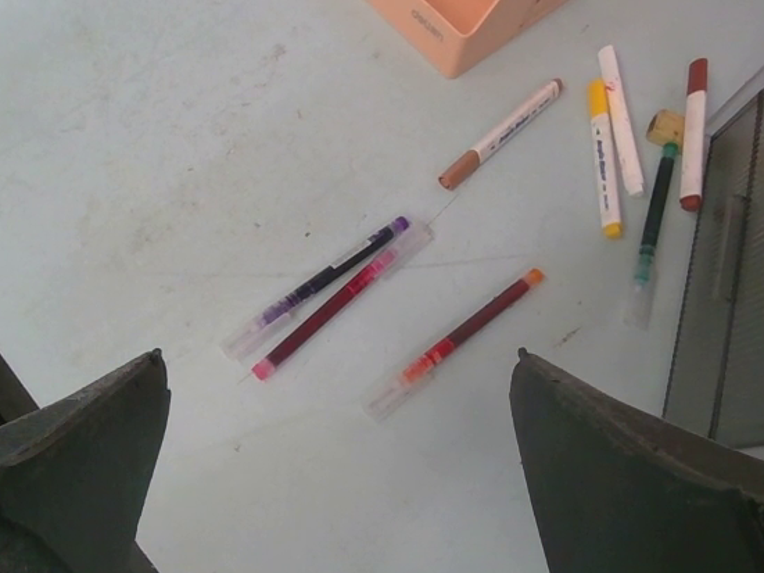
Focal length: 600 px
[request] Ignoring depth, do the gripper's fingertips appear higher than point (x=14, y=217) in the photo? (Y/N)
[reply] N.
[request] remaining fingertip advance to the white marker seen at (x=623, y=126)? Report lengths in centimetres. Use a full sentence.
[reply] The axial distance from the jaws to the white marker seen at (x=623, y=126) is 27.2 centimetres.
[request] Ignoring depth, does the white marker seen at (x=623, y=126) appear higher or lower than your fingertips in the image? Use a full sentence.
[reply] In the image, the white marker seen at (x=623, y=126) appears higher than the fingertips.
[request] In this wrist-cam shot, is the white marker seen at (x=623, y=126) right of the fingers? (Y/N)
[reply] Y
